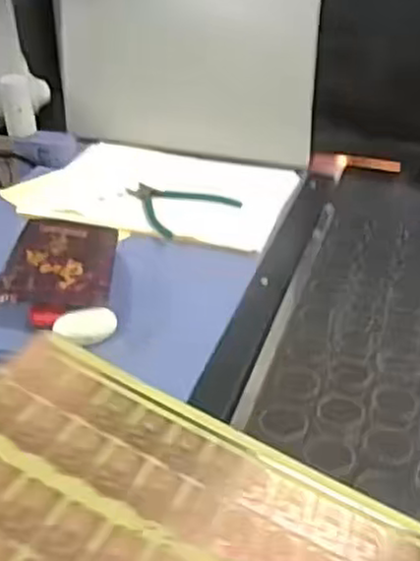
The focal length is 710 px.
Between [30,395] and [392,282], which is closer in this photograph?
[30,395]

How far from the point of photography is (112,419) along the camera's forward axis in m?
0.45

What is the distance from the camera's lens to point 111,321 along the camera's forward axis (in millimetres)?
739

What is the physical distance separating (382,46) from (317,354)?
1.710 ft

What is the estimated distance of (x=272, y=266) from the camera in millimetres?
811

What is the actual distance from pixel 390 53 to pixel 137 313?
1.736ft

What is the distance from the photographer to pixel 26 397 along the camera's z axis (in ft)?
1.45

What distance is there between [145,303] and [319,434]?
0.27 meters

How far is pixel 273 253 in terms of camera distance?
2.736ft

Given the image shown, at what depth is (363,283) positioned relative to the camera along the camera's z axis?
78.1 centimetres

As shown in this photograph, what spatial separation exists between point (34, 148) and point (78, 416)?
676 mm

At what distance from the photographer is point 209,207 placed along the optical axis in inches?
36.03

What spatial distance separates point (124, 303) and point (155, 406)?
30.6 cm

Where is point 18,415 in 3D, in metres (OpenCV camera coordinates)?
(-0.113, 0.081, 0.425)

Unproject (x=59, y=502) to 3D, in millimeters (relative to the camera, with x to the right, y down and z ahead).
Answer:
(-80, 119, 381)

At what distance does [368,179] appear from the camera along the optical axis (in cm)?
101.6

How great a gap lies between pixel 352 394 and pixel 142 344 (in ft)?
0.76

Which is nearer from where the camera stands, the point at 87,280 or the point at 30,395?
the point at 30,395

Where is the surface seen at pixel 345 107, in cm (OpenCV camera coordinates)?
(18.9, -23.7, 99.4)

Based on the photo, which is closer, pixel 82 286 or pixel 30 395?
pixel 30 395

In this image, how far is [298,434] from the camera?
1.912 feet
